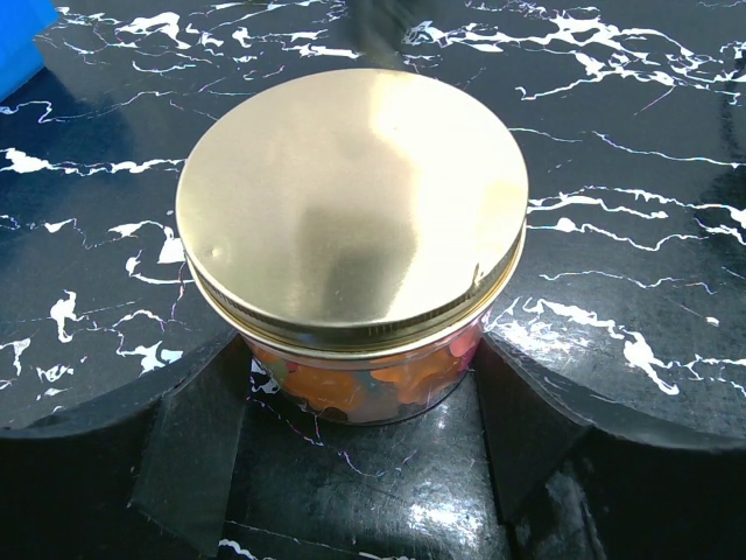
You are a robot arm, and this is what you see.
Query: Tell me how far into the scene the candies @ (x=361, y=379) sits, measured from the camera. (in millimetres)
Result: around 106 millimetres
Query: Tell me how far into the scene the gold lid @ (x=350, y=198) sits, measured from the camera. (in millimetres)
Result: around 100 millimetres
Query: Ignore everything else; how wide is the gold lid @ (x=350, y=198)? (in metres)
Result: around 0.077 metres
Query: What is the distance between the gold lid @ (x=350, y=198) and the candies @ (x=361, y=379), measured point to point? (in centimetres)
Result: around 4.2 centimetres
